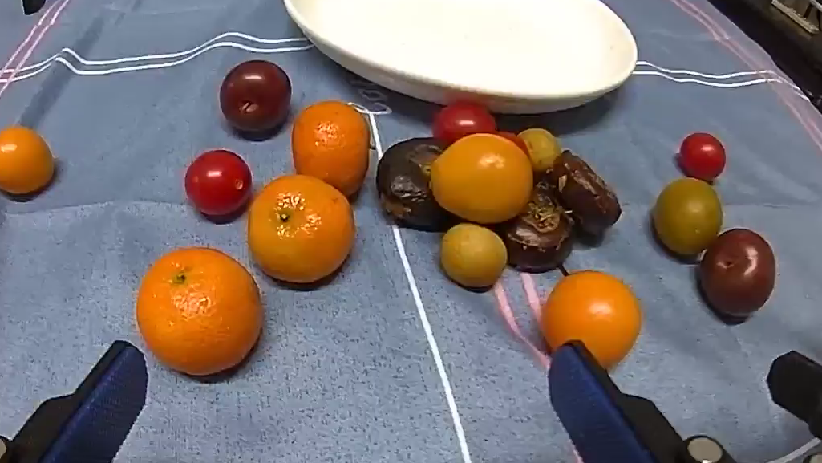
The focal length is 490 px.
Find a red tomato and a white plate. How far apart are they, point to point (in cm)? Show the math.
Red tomato: pixel (217, 179), depth ≈ 20.8 cm
White plate: pixel (427, 20), depth ≈ 34.8 cm
Gap across the image ≈ 17.3 cm
Depth gap = 34.8 − 20.8 = 14.0 cm
Distance = √(gap across the image² + depth gap²) = √(17.3² + 14.0²) = 22.3 cm
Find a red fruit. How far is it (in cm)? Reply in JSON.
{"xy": [463, 117], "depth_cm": 23.7}
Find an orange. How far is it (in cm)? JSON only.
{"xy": [200, 313], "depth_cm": 15.1}
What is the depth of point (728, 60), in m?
0.351
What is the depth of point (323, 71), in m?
0.300
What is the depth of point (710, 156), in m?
0.234
